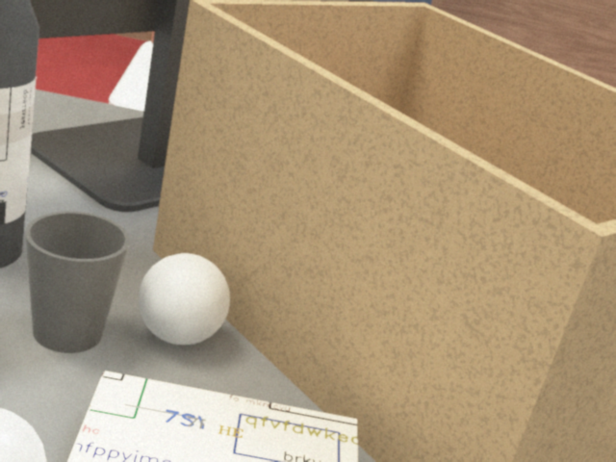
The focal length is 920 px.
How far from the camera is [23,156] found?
2.271 ft

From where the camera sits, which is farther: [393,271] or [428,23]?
[428,23]

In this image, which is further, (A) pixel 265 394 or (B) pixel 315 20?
(B) pixel 315 20

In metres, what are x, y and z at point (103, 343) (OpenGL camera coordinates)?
(-0.147, -0.081, -0.662)

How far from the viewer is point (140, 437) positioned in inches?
21.14

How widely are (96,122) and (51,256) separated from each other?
0.443m

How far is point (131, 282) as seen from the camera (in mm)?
741

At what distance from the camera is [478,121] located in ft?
2.685

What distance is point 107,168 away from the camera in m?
0.893

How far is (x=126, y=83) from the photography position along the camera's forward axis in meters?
1.716

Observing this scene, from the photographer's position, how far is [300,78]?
0.611 m

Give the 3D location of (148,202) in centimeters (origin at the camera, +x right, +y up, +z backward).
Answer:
(-14.8, 2.6, -85.3)

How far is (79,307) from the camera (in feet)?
2.039

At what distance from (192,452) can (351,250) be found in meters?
0.163

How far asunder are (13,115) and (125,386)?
0.224 m

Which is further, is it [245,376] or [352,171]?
[245,376]

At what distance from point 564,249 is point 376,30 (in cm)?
40.4

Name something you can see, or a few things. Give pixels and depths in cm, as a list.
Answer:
- ball [184,298]: 64.1 cm
- cup [71,283]: 60.8 cm
